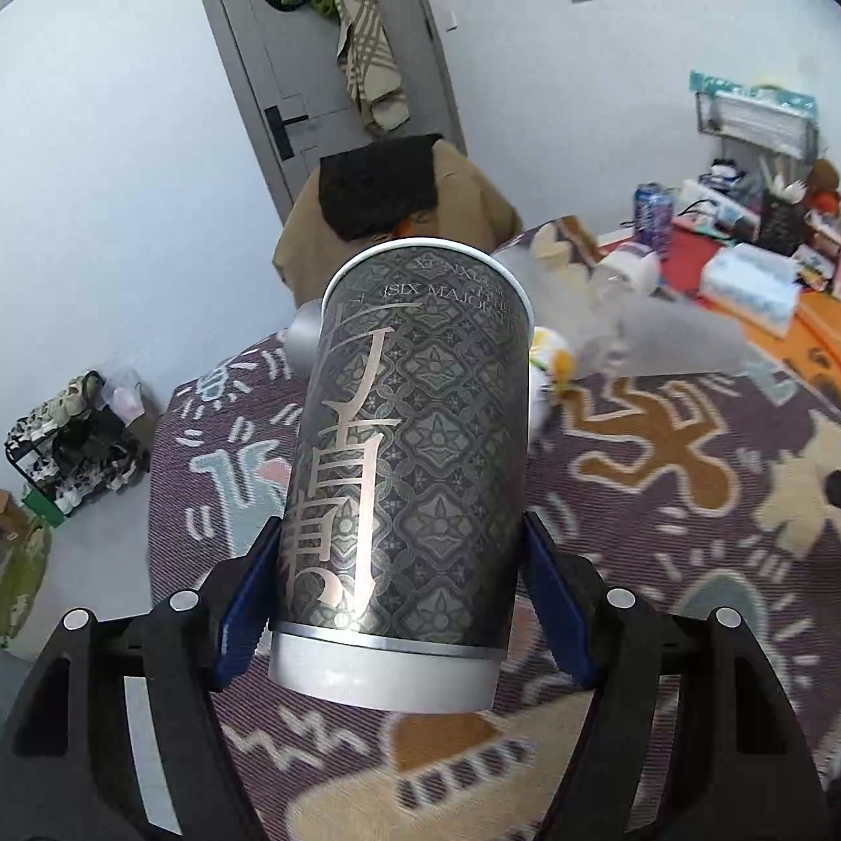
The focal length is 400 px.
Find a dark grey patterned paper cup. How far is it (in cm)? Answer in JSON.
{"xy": [411, 451], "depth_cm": 9.9}
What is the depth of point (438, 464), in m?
0.098
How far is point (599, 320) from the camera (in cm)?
31.7
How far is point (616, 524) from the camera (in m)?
0.253
